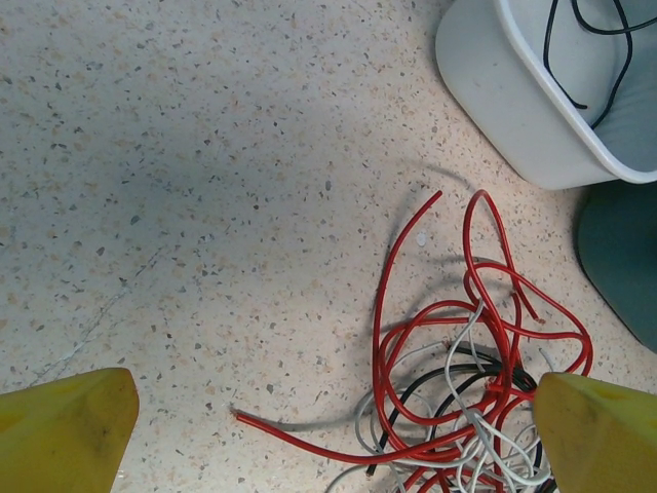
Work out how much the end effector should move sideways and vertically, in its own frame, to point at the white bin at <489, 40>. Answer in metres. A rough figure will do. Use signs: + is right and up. (+0.08, +0.07)
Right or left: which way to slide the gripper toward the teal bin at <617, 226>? right
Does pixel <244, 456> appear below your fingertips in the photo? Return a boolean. true
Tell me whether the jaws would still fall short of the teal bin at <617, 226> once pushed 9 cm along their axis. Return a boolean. true
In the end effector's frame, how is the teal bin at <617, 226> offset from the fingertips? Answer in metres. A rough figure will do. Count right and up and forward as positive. (+0.18, -0.03, +0.16)
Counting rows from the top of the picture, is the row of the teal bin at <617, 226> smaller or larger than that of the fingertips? smaller
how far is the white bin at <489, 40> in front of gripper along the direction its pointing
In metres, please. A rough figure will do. 0.17
